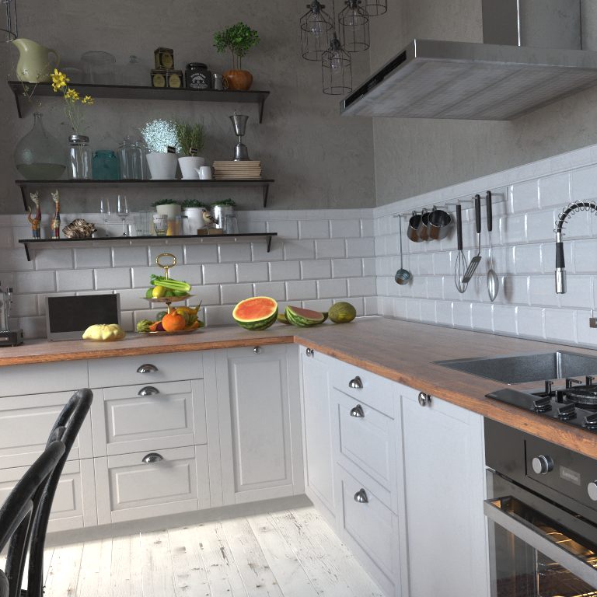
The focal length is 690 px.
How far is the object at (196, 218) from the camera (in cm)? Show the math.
Opposite edges: (190, 199), (195, 234)
Actual size ≈ 20.1 cm
Apparent size = √((195 - 190)² + (234 - 199)²) = 35 px
Distance = focal length × actual size / apparent size = 690 × 20.1 / 35 = 396.3 cm
